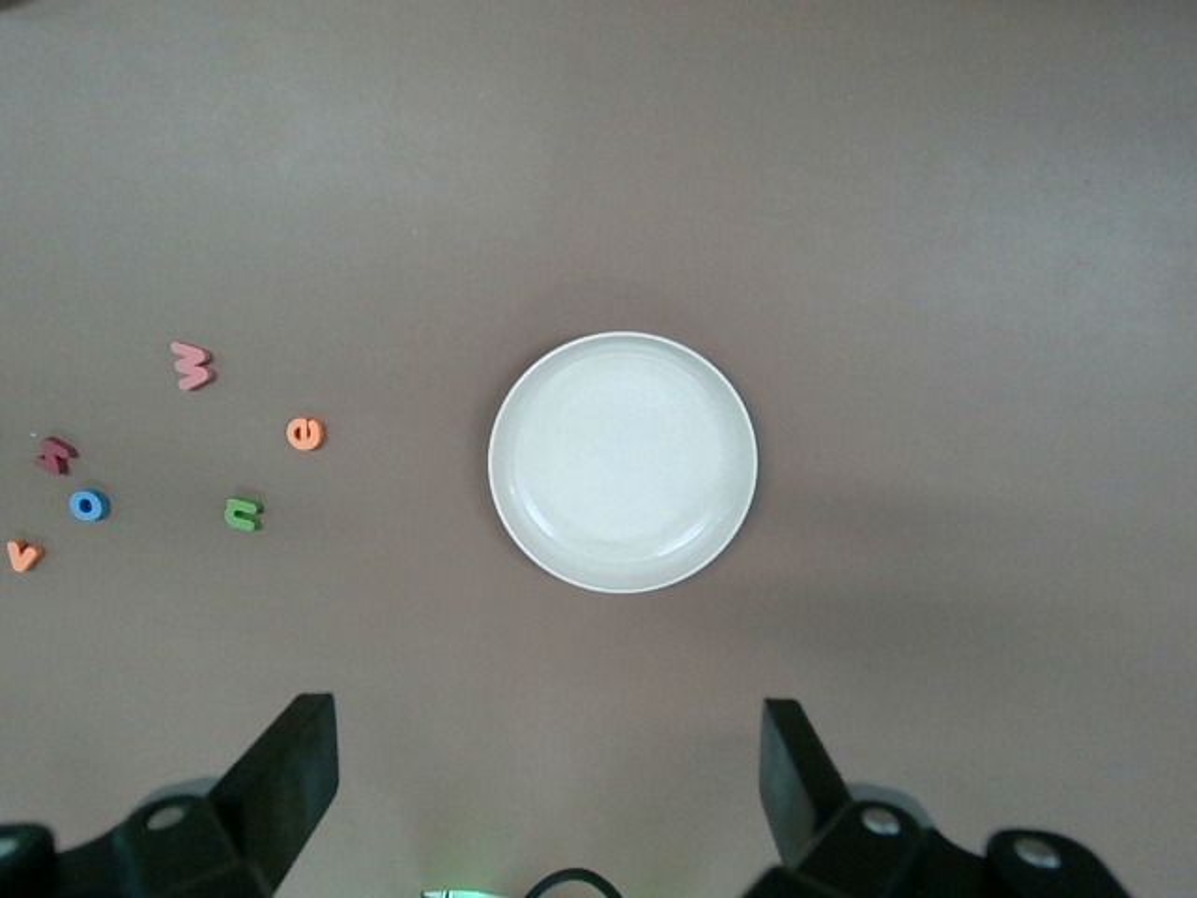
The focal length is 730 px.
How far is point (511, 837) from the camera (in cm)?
63.7
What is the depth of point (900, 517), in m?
0.564
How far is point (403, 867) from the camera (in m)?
0.647
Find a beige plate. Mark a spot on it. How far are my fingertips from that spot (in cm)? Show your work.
Where the fingertips would meet: pixel (555, 715), depth ~ 16.4 cm
Beige plate: pixel (623, 463), depth ~ 55.4 cm
Ahead = object depth - fingertip depth = 55.4 - 16.4 = 39.0 cm
Right of the fingertips ~ 2.7 cm
Down from the fingertips ~ -5.1 cm
Distance = sqrt(ahead**2 + right**2 + down**2) = sqrt(39.0**2 + 2.7**2 + (-5.1)**2) = 39.4 cm
